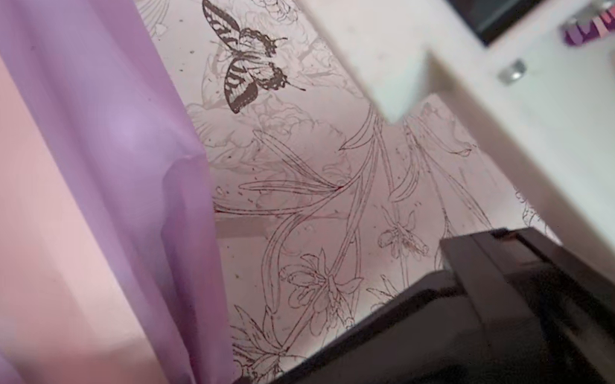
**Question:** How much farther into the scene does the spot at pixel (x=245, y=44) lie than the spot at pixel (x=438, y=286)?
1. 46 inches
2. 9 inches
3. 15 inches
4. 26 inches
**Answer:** 2

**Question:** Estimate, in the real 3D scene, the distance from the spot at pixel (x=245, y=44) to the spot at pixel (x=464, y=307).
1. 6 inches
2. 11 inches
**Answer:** 2

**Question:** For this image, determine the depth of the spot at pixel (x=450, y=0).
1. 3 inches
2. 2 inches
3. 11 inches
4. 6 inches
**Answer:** 1

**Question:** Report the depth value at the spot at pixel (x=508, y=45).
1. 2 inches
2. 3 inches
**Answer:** 2

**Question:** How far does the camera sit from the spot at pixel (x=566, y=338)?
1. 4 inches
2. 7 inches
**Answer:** 1

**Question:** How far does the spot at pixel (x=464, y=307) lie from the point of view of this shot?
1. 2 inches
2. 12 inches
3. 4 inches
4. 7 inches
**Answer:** 3

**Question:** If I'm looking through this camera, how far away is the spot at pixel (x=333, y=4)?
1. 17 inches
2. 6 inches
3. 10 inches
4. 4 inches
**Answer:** 4

